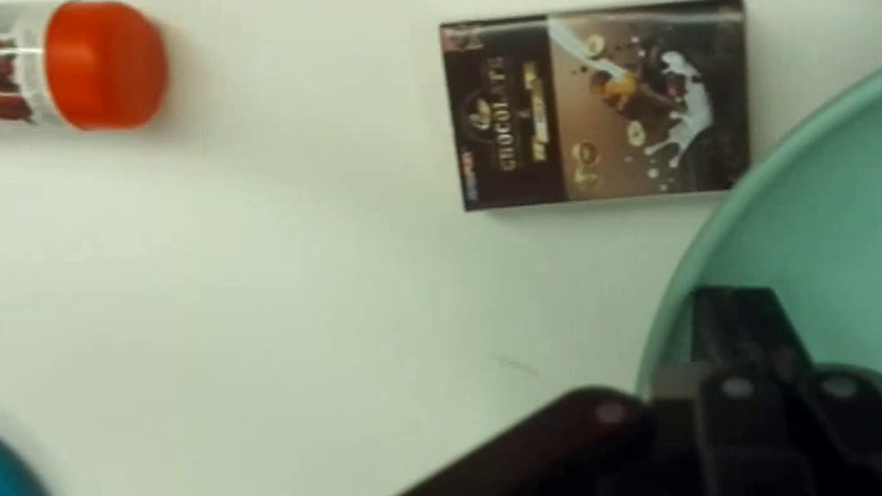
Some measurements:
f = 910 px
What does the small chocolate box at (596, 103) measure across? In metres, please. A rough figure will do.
0.05 metres
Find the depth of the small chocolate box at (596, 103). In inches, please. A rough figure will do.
9 inches
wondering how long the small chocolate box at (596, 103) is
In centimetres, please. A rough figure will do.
7 centimetres
